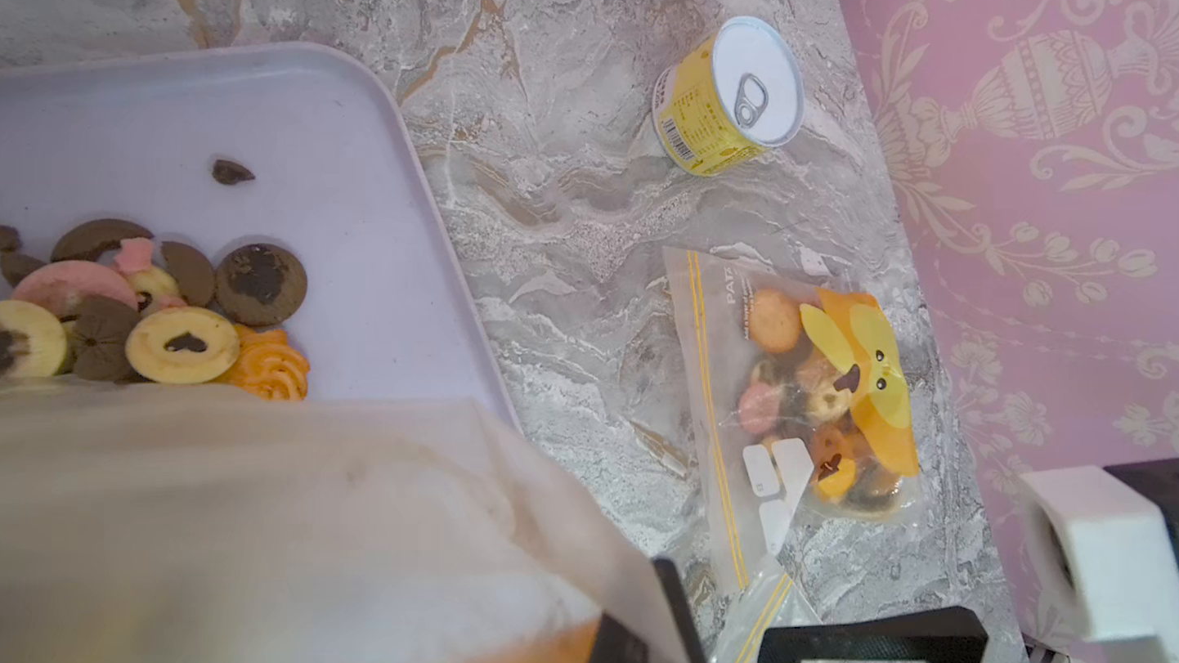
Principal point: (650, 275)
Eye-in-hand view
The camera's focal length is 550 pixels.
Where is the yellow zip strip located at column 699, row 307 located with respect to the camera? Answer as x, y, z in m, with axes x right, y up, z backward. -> (0.033, -0.020, -0.346)
